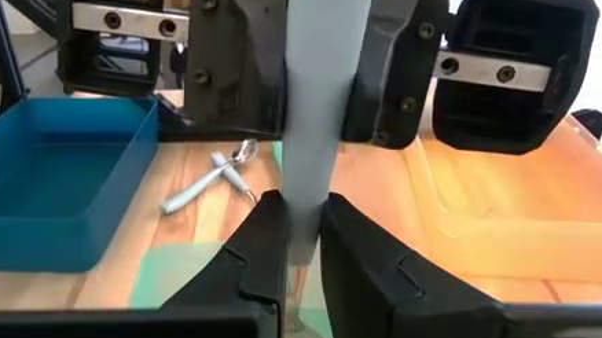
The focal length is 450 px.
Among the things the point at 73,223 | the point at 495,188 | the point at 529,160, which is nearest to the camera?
the point at 73,223

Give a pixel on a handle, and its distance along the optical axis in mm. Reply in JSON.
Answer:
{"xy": [334, 35], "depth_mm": 75}

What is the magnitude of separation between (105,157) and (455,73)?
0.499 meters

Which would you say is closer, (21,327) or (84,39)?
(21,327)

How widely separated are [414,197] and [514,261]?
0.441ft

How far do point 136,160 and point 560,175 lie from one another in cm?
47.7

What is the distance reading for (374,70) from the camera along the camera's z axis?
8.7 cm

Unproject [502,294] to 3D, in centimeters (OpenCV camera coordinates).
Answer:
(16.5, 10.3, 38.6)

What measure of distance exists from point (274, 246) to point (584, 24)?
0.447 feet

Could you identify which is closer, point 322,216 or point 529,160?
point 322,216

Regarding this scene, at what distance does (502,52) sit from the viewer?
16.0cm

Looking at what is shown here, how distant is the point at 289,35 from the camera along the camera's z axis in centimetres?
7.9

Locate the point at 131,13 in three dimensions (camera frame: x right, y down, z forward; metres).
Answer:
(-0.059, -0.054, 0.148)

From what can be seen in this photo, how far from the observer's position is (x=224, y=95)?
0.447 feet

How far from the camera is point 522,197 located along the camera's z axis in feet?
1.651

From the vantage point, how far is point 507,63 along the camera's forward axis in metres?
0.155

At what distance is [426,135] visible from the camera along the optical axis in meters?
0.610

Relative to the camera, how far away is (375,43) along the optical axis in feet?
0.325
